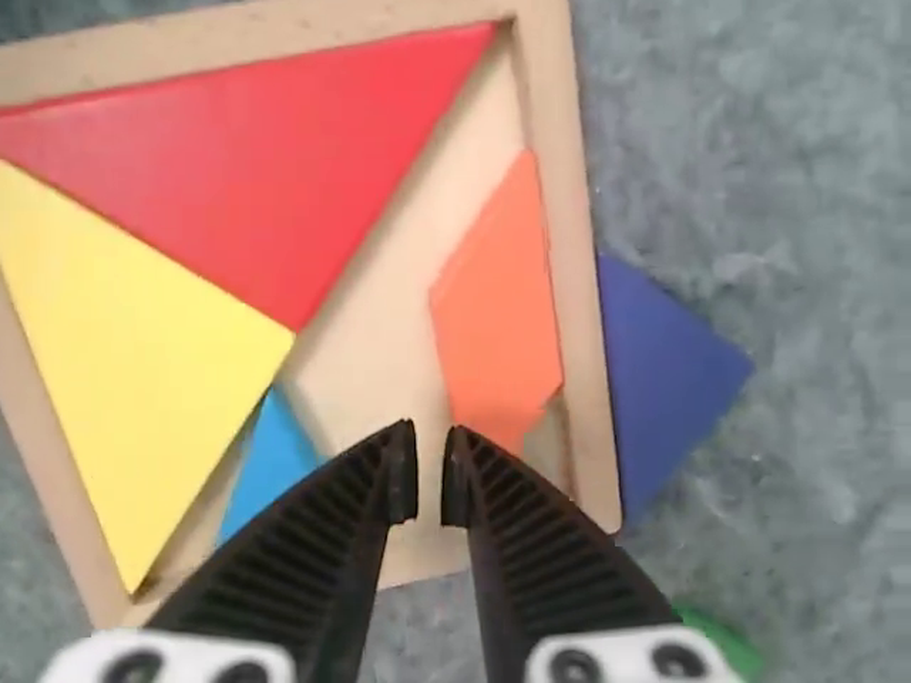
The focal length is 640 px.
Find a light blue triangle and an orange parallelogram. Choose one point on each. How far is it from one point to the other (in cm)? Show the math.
Light blue triangle: pixel (272, 461), depth ≈ 14.3 cm
Orange parallelogram: pixel (498, 305), depth ≈ 14.2 cm
Offset across the image ≈ 6.1 cm
Depth offset = 14.3 − 14.2 = 0.1 cm
Distance = √(offset across the image² + depth offset²) = √(6.1² + 0.1²) = 6.1 cm
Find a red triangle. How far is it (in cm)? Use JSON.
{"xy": [244, 158], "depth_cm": 12.7}
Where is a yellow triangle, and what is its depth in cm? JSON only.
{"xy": [130, 386], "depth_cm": 13.6}
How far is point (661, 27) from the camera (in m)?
0.136
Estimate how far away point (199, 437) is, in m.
0.140
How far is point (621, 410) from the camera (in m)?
0.152
